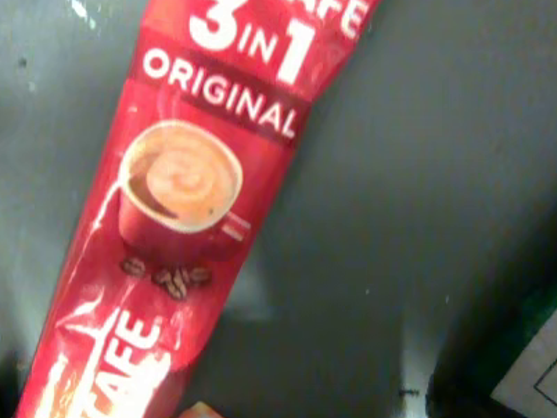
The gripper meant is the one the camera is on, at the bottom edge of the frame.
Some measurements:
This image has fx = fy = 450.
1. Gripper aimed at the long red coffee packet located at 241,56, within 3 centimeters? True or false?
False
